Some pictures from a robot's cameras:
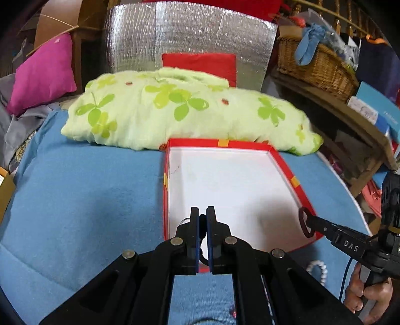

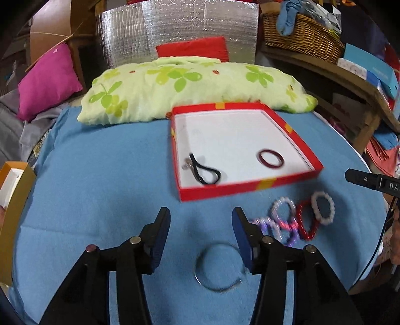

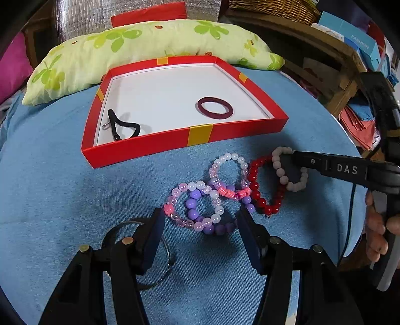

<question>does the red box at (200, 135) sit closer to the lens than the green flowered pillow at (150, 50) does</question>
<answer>yep</answer>
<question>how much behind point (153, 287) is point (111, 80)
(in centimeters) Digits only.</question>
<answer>15.3</answer>
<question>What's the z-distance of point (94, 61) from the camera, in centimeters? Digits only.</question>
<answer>21.2</answer>
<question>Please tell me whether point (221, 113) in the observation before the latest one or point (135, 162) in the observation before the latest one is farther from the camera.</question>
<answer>point (221, 113) in the observation before the latest one</answer>
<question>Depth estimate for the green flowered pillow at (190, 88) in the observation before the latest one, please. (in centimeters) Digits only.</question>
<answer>34.6</answer>
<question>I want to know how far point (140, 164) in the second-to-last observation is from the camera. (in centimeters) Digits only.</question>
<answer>27.0</answer>
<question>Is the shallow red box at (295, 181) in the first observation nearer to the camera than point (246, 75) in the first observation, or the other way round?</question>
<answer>shallow red box at (295, 181) in the first observation</answer>
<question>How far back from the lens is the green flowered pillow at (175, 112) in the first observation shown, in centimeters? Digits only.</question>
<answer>30.4</answer>
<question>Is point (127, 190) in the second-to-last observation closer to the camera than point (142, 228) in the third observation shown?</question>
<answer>nope</answer>
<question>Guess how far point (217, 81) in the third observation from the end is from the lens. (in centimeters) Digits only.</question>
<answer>56.0</answer>
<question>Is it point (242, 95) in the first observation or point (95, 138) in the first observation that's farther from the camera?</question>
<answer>point (242, 95) in the first observation</answer>
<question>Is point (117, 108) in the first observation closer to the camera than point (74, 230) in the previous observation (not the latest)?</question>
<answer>nope</answer>
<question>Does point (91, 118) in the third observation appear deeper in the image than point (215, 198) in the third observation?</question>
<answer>yep</answer>
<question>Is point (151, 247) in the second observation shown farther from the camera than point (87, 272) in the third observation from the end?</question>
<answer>nope</answer>
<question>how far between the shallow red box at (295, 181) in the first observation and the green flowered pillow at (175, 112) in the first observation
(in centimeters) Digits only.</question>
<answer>29.7</answer>
